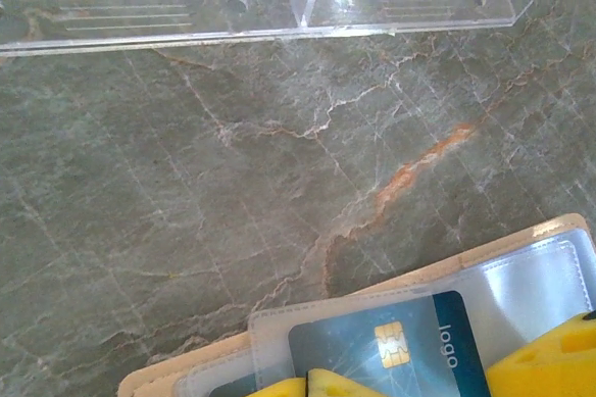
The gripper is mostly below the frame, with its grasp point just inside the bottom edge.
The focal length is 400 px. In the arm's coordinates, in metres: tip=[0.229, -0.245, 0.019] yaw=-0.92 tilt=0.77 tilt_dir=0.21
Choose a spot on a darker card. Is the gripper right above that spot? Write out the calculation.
Darker card: at (230, 392)
Spot straight below the gripper: (297, 389)
Offset right in the image ≈ -0.019 m
Offset up in the image ≈ 0.000 m
Image right, in the arm's axes = (cos(yaw), sin(yaw)) = (cos(-0.92), sin(-0.92)) = (0.606, -0.796)
Image up, in the arm's axes = (-sin(yaw), cos(yaw)) = (0.796, 0.606)
Move = offset right · image right + offset up · image up = -0.019 · (0.606, -0.796) + 0.000 · (0.796, 0.606) = (-0.012, 0.015) m
Target = tip + move = (0.229, -0.245) + (-0.012, 0.015) = (0.217, -0.230) m
Length of the move = √((-0.012)² + 0.015²) = 0.019 m
Lined up (within 0.02 m)? 0.019 < 0.02, so yes
